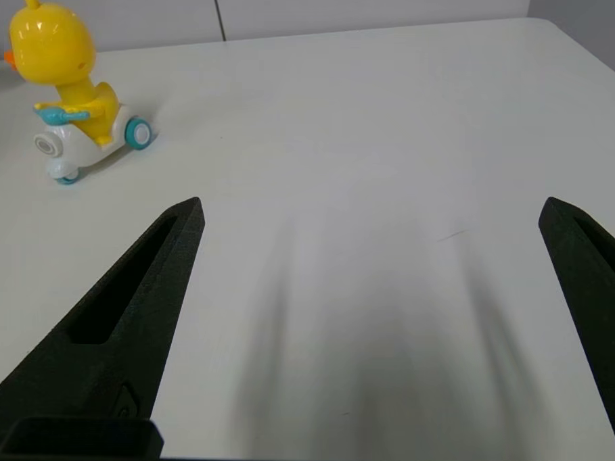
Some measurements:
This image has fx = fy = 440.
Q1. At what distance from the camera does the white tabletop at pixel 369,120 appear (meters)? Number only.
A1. 0.364

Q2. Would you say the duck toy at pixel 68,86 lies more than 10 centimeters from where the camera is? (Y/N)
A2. Y

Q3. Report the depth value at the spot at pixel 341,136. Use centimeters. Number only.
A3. 35.1

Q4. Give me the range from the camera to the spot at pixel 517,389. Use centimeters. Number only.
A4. 18.7

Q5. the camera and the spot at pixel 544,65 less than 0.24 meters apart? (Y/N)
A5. N

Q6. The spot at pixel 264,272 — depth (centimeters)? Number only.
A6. 25.3

